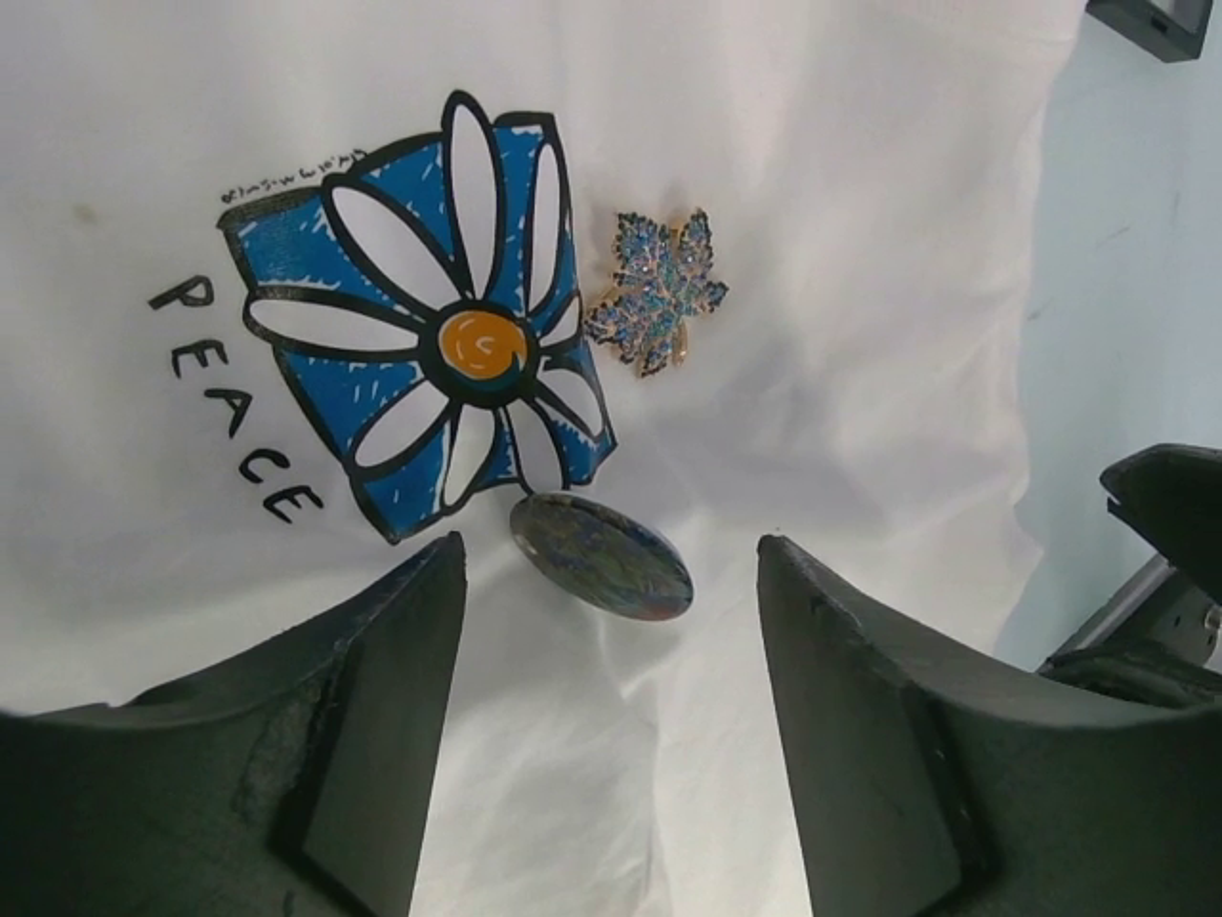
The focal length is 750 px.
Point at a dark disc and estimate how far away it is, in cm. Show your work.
Position in the image: (600, 554)
Edge pixels: (512, 512), (689, 601)
Apparent size = √((689 - 512)² + (601 - 512)²) = 198 px
True size ≈ 4.4 cm
Distance from the camera = focal length × true size / apparent size = 750 × 4.4 / 198 = 16.7 cm
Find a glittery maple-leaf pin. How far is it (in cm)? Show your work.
Position in the image: (663, 287)
Edge pixels: (636, 367), (681, 225)
Apparent size = √((681 - 636)² + (367 - 225)²) = 149 px
True size ≈ 3.4 cm
Distance from the camera = focal length × true size / apparent size = 750 × 3.4 / 149 = 17.1 cm
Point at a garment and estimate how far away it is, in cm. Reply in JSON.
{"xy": [854, 138], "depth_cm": 19.3}
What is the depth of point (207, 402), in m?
0.131
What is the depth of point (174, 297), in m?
0.125
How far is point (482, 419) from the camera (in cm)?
15.1
